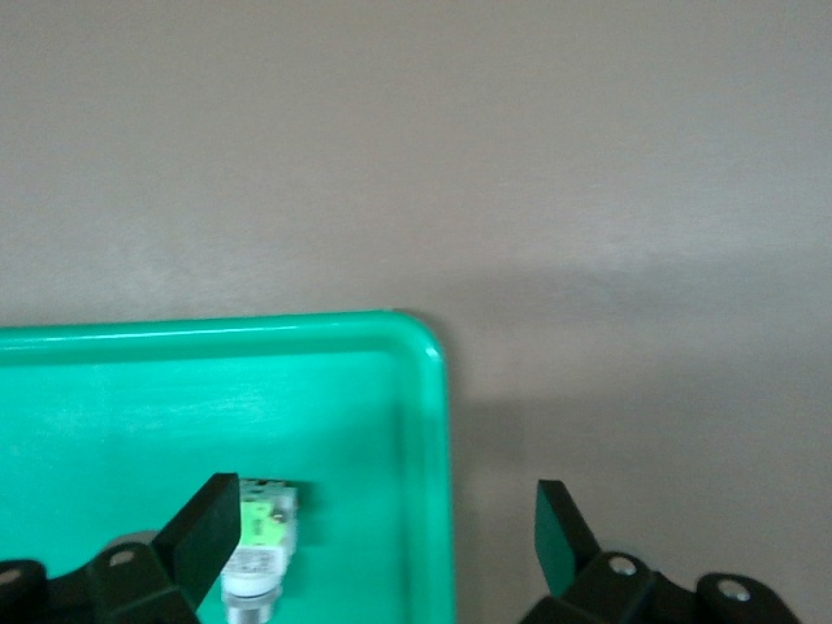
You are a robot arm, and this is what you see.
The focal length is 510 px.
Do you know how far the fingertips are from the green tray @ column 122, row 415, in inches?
~6.6 inches
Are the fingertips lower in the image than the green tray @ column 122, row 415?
yes
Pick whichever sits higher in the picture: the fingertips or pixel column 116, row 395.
pixel column 116, row 395
